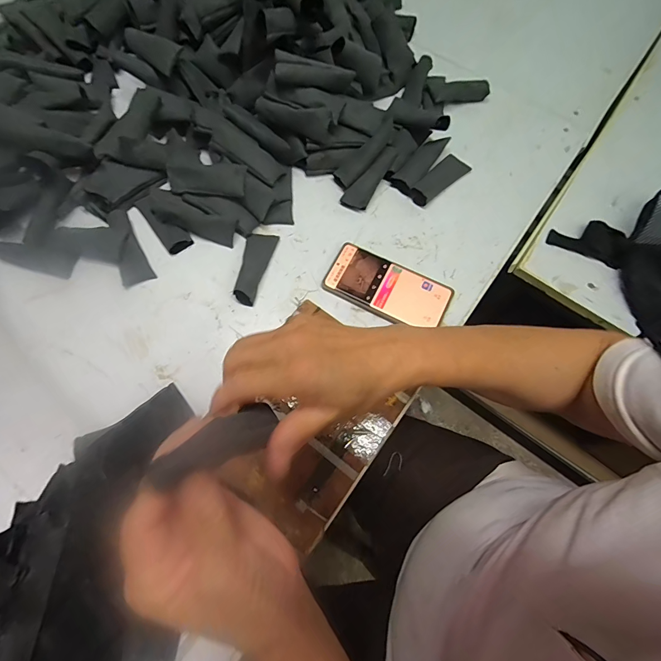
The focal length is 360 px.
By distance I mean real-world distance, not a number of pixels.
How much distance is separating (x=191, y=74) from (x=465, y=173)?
42.2 cm

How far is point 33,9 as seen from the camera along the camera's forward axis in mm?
571

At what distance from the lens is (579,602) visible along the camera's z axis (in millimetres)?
206

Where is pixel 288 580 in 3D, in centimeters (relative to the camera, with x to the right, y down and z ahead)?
(-2.3, 13.6, 19.4)

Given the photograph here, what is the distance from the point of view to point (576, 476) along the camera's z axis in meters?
1.005

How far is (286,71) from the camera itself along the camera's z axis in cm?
44.3

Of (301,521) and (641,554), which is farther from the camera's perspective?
(301,521)

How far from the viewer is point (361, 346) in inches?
8.97

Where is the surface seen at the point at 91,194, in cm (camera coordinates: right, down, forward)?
(-32.2, -18.3, 48.2)

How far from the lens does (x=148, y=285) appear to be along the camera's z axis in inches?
18.69

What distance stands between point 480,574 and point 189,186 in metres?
0.542

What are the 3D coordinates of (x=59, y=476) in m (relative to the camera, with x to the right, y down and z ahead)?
(-0.300, 0.162, 0.395)

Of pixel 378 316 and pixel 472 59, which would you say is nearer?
pixel 378 316

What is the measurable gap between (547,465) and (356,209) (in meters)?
1.059

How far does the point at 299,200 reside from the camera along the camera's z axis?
1.715 ft

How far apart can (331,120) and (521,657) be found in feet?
1.823

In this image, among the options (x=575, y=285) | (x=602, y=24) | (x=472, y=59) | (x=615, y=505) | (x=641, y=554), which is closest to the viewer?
(x=641, y=554)

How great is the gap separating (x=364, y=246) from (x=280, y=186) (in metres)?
0.149

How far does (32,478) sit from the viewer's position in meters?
0.398

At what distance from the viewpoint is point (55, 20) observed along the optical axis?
1.875ft

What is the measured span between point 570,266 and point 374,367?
0.413 meters

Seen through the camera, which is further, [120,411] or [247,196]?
[247,196]

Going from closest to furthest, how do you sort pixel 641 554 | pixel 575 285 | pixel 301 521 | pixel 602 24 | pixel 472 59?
pixel 641 554, pixel 301 521, pixel 575 285, pixel 602 24, pixel 472 59
